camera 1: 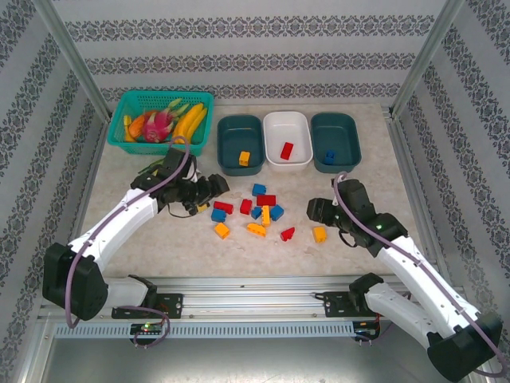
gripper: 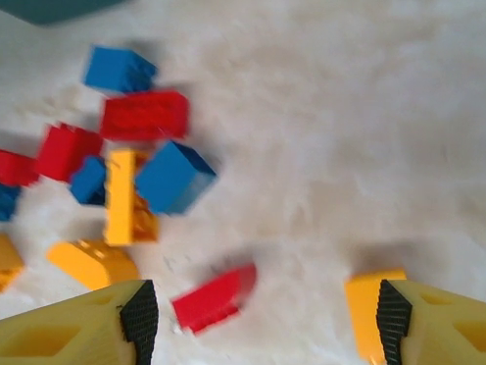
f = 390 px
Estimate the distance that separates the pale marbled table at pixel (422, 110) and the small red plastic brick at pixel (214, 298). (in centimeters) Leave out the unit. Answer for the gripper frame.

16.7

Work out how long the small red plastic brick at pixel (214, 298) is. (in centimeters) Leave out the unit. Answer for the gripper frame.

5.3

